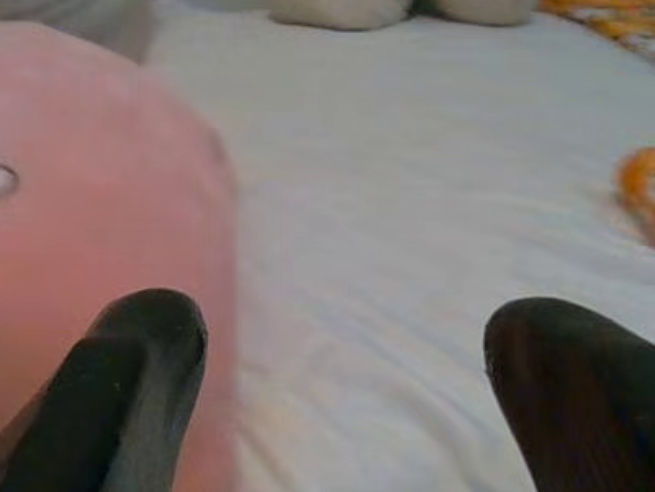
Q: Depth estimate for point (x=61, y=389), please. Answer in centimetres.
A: About 6.9 centimetres
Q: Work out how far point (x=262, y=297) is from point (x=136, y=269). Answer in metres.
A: About 0.189 metres
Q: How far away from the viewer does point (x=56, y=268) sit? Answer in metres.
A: About 0.264 metres
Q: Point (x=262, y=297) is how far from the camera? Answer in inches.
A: About 18.9 inches
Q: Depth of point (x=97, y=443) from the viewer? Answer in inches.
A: About 2.4 inches
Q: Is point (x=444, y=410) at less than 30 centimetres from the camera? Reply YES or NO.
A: NO
